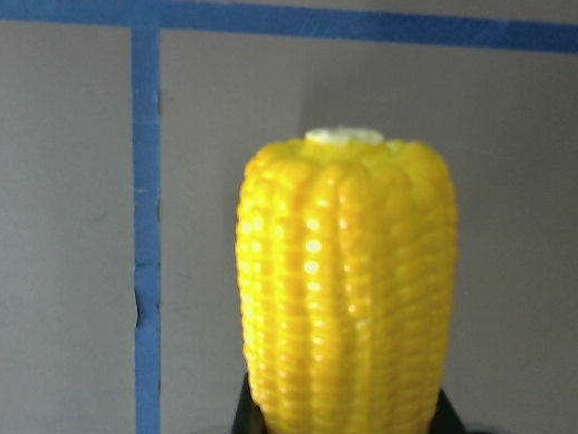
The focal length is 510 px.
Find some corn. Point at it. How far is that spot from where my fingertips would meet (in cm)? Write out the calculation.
Where the fingertips would meet: pixel (337, 400), depth ≈ 16.0 cm
Corn: pixel (347, 228), depth ≈ 10.1 cm
Forward = object depth - fingertip depth = 10.1 - 16.0 = -5.9 cm
Right of the fingertips ≈ -0.2 cm
Down from the fingertips ≈ -5.6 cm
Total distance = √(forward² + right² + down²) = √((-5.9)² + (-0.2)² + (-5.6)²) = 8.1 cm
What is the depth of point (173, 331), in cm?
20.4
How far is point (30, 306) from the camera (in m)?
0.202
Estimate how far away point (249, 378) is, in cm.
12.4
